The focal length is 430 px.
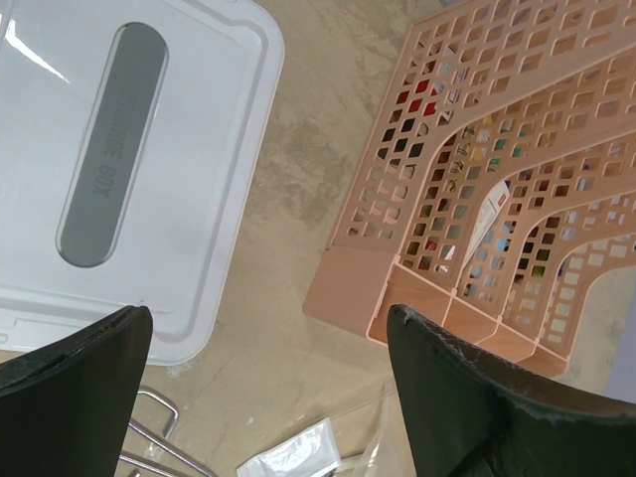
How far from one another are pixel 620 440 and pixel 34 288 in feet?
0.979

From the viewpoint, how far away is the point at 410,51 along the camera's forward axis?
0.432 metres

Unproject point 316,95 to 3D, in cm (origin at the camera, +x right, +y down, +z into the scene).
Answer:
(-0.2, -12.9, 38.9)

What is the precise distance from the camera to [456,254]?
0.394 metres

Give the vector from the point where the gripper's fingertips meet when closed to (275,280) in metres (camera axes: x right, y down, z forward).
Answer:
(-0.020, 0.011, 0.229)

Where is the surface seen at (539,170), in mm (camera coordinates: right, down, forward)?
(229, -71, 458)

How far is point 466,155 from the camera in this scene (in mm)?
432

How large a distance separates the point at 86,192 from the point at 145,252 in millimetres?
56

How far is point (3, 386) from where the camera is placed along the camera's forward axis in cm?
7.3

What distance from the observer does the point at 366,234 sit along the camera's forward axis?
0.377 metres

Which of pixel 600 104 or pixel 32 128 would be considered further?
pixel 600 104

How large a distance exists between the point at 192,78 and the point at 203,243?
4.83 inches

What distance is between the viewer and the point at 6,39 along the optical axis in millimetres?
242

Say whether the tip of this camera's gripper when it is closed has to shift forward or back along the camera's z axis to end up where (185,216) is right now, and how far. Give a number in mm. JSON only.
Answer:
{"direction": "forward", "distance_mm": 164}

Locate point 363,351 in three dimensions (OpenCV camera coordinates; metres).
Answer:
(0.045, 0.116, 0.443)

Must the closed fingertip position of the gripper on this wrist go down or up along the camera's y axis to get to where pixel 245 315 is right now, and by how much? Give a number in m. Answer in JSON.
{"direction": "down", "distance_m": 0.039}

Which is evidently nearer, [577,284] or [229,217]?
[229,217]

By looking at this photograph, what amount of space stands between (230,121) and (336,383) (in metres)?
0.268

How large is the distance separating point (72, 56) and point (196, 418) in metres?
0.282

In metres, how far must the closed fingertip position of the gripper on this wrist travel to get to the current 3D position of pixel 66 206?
0.193

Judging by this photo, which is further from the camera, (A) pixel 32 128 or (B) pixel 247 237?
(B) pixel 247 237

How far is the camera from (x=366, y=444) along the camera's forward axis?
0.455 meters

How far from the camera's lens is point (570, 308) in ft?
1.732

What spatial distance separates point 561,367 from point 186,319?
438 mm

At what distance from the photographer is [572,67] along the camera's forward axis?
0.288 meters

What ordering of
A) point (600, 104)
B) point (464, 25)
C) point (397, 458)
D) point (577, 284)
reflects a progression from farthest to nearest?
1. point (577, 284)
2. point (397, 458)
3. point (464, 25)
4. point (600, 104)

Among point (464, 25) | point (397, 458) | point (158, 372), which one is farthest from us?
point (397, 458)
